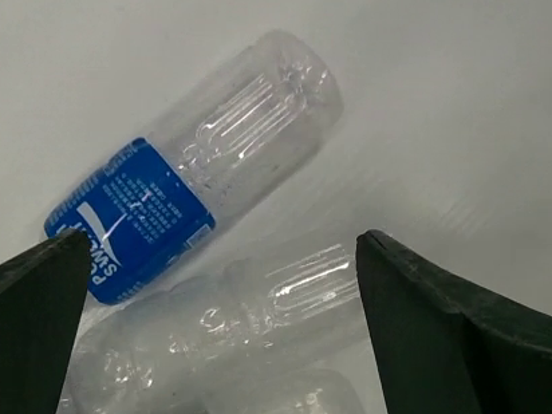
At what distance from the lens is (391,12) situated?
1.124ft

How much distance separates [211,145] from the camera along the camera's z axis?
0.307m

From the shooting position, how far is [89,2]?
1.038 feet

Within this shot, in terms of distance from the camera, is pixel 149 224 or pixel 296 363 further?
pixel 296 363

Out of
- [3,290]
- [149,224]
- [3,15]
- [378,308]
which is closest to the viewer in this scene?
[3,290]

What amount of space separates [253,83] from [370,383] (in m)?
0.192

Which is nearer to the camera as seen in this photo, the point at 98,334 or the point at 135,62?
the point at 98,334

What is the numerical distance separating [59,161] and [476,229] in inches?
10.11

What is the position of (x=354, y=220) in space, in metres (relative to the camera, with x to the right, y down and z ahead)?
(0.047, 0.008, 0.322)

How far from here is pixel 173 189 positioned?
0.253 meters

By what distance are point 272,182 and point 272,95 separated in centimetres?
5.5

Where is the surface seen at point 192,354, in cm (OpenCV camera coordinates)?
(-4.1, 7.1, 25.4)

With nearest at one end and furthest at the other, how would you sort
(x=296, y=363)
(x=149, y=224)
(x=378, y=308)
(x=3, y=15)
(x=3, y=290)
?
(x=3, y=290) < (x=378, y=308) < (x=149, y=224) < (x=296, y=363) < (x=3, y=15)

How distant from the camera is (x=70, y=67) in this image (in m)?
0.310

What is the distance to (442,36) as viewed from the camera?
34.5cm

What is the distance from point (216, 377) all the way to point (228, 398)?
1.3 centimetres

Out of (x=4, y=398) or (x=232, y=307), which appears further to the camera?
(x=232, y=307)

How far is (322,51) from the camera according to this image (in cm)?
33.3

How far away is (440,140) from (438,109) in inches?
0.80

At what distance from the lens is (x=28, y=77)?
306mm

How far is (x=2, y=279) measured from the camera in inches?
4.02

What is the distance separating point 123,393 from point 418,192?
0.672 feet

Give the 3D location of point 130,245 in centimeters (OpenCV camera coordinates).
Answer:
(-7.0, 1.8, 24.8)
